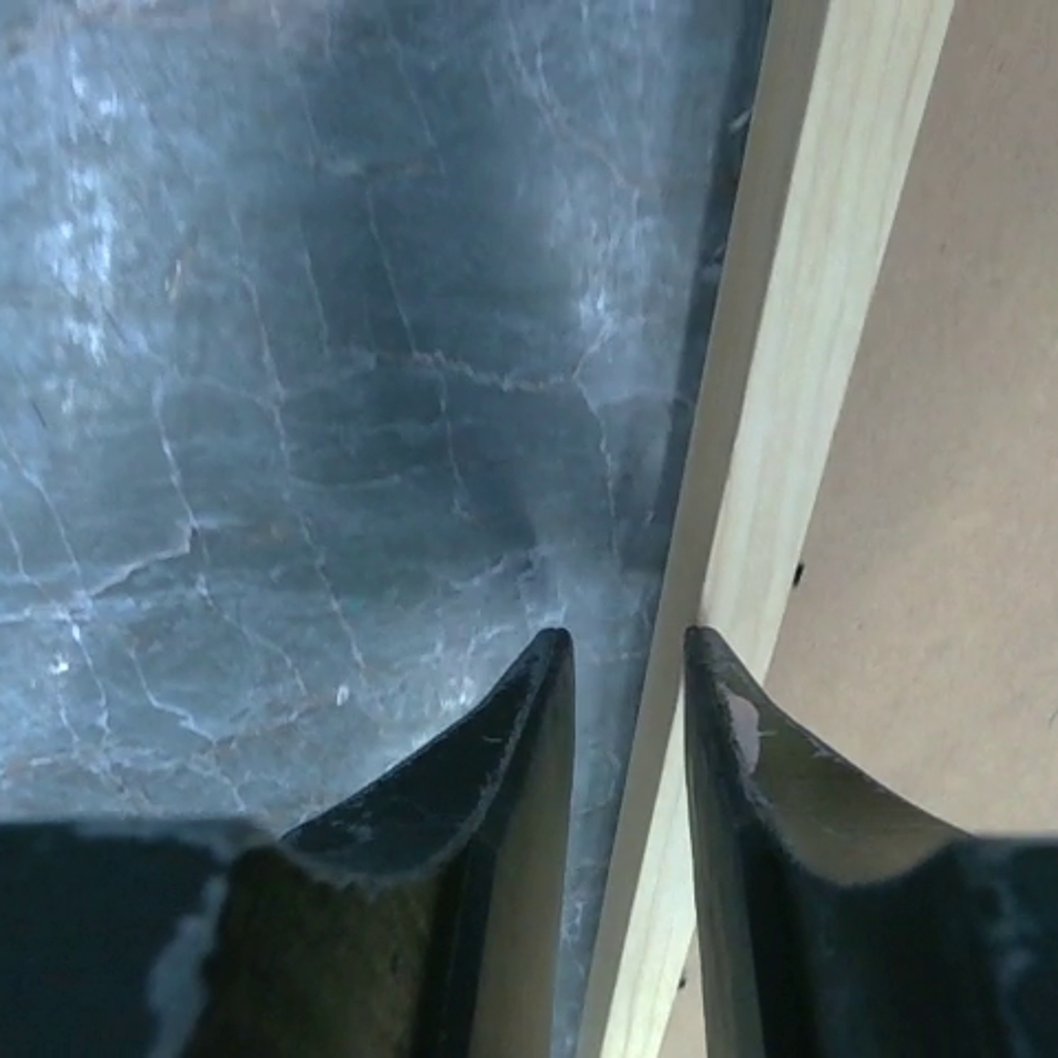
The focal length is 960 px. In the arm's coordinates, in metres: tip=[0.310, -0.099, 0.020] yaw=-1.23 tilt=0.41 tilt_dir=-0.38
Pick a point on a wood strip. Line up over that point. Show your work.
Wood strip: at (847, 67)
Going straight down, the gripper lands at: (606, 603)
Gap right in the picture ≈ 0.027 m
Gap up in the picture ≈ 0.082 m
Picture right, in the arm's axes = (cos(yaw), sin(yaw)) = (cos(-1.23), sin(-1.23)) = (0.334, -0.942)
Picture up, in the arm's axes = (-sin(yaw), cos(yaw)) = (0.942, 0.334)
Move = gap right · picture right + gap up · picture up = 0.027 · (0.334, -0.942) + 0.082 · (0.942, 0.334) = (0.086, 0.002) m
Goal = tip + move = (0.310, -0.099) + (0.086, 0.002) = (0.396, -0.097) m
Length of the move = √(0.086² + 0.002²) = 0.086 m
Lined up before moving (within 0.02 m)? 0.086 ≥ 0.02, so no
